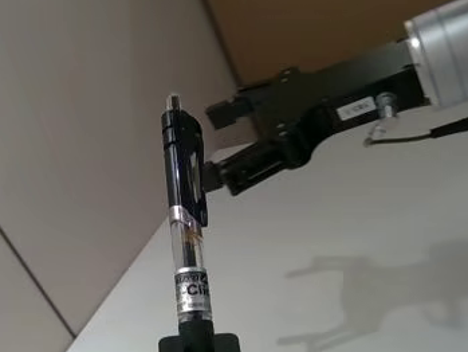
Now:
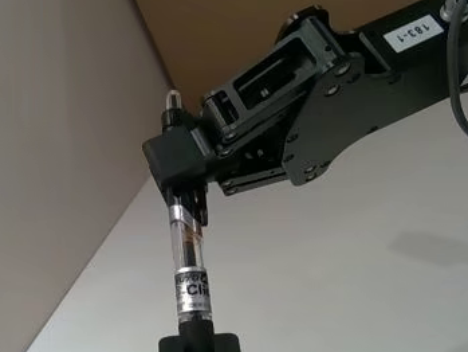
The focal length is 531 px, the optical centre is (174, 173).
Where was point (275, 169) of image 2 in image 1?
moved
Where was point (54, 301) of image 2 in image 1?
[115, 275]
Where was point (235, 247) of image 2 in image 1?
[291, 232]
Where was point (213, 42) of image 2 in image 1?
[277, 28]
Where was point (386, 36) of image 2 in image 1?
moved
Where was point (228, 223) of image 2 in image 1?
[286, 208]
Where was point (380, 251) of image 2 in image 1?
[438, 241]
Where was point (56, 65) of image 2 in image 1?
[123, 50]
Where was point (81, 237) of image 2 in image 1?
[142, 216]
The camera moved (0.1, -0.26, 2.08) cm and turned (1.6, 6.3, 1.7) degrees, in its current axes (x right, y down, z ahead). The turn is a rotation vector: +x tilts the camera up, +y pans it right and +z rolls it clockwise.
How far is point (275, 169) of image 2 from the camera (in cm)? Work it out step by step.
In image 1: it moved, so can't triangulate
Depth by eye: about 20.7 cm
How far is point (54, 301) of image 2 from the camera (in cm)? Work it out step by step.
In image 1: (115, 275)
Lens distortion: small
Without the rotation = (115, 275) rotated by (-1.6, -6.3, -1.7) degrees = (58, 295)
Disparity in y = 295 - 301 = -6 px, too small to triangulate
Depth by eye: about 63.4 cm
